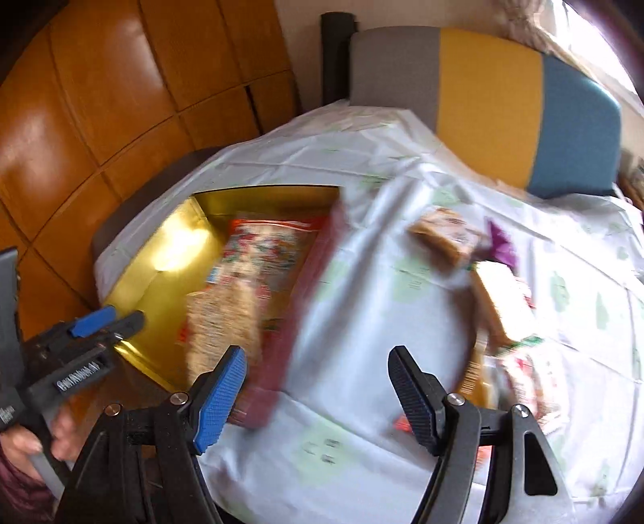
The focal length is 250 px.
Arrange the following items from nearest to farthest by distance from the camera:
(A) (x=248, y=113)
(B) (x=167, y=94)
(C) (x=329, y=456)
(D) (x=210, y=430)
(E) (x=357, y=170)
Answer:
(D) (x=210, y=430)
(C) (x=329, y=456)
(E) (x=357, y=170)
(B) (x=167, y=94)
(A) (x=248, y=113)

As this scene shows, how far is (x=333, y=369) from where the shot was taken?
0.20 m

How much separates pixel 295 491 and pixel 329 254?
0.744 ft

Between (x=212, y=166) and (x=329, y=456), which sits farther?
(x=212, y=166)

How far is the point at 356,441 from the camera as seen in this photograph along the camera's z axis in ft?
0.53

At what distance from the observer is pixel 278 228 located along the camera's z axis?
0.30 m

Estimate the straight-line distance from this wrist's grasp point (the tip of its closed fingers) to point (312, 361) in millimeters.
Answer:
87

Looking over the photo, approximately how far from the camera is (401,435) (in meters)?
0.16

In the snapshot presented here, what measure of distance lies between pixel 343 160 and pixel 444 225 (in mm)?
258

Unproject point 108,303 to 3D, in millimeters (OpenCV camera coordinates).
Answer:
(-289, 30, 252)

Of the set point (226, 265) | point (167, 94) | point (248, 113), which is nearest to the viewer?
point (226, 265)

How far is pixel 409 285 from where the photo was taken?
0.24 m

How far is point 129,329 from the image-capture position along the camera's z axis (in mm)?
153

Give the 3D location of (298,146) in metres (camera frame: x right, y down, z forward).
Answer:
(-0.042, -0.302, 0.497)

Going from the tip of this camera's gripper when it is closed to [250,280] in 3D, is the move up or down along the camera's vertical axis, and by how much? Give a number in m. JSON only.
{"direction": "up", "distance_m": 0.037}

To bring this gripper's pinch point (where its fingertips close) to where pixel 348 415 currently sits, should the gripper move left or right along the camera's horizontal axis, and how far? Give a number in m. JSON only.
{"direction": "right", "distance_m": 0.024}

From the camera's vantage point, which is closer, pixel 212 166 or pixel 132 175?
pixel 212 166

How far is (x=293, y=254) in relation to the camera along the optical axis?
0.28 m

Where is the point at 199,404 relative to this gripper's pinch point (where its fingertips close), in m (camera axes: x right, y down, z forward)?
(-0.042, 0.006, -0.058)

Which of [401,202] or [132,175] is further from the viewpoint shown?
[132,175]

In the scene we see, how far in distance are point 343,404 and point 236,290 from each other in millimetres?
141

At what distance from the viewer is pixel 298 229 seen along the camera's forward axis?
0.30m

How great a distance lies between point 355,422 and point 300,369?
67 mm

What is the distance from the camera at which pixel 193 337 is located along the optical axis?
212 mm

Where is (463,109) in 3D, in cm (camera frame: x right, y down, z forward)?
(49.3, -57.5, 57.1)

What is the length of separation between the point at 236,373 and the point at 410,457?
0.490 ft

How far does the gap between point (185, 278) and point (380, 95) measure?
3.011 feet
